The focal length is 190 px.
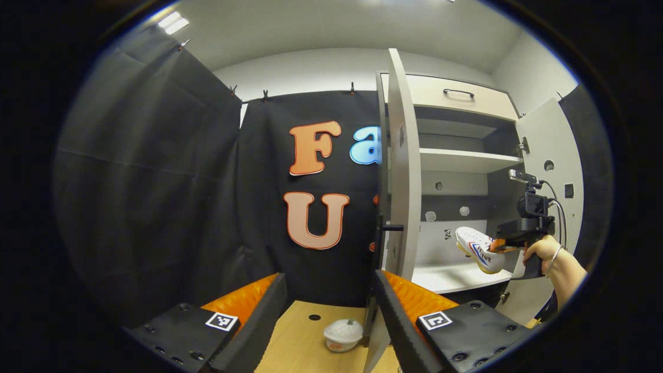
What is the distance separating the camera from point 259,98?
40.59 inches

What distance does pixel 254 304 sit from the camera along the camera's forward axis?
8.8cm

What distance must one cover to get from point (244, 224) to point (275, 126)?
2.097 feet

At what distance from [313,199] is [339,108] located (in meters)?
0.577

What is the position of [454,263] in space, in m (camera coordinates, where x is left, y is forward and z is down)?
(-0.504, 0.581, 0.354)

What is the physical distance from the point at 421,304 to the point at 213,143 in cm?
99.6

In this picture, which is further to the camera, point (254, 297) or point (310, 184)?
point (310, 184)

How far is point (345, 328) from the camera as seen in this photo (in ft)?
1.429

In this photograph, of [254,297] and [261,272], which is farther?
[261,272]

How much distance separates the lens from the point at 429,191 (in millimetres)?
656

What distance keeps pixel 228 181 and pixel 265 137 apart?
13.61 inches

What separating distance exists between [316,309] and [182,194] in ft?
2.955

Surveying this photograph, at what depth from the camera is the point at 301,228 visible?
0.924 m

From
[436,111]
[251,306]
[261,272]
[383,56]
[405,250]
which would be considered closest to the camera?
[251,306]

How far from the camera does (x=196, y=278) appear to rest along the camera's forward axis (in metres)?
0.557

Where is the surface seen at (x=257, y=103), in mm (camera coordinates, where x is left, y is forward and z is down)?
(460, 990, -587)

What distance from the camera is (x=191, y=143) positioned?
0.642m

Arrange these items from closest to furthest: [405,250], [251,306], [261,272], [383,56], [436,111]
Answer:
[251,306]
[405,250]
[436,111]
[261,272]
[383,56]

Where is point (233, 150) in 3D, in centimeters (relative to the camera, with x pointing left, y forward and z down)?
(54.4, 91.7, -22.6)

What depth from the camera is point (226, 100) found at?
2.770ft

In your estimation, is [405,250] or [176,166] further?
[176,166]

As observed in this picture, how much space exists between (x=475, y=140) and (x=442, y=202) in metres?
0.365

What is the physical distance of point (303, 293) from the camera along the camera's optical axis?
2.917ft
